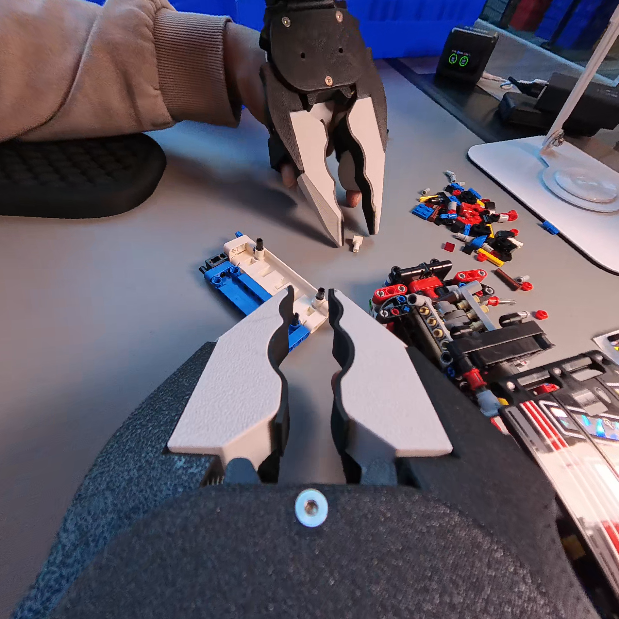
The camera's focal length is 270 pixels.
Along the viewing direction, how far away is pixel (154, 177)? Measure in centimetres. ~26.7cm
Measure pixel (404, 5) to pixel (416, 127), straight line. Measure in centimetres. ~26.7cm
Okay, pixel (519, 5) versus pixel (16, 512): which one's closer to the camera? pixel (16, 512)
Quick one: pixel (404, 5) nearer the lens than pixel (8, 485)? no
How far is pixel (416, 127) from where the picture was taken? Measure in centimetres. ~38.0cm
How far into the scene is pixel (473, 381), counting from the camera? Measure in centimetres. ~12.6cm
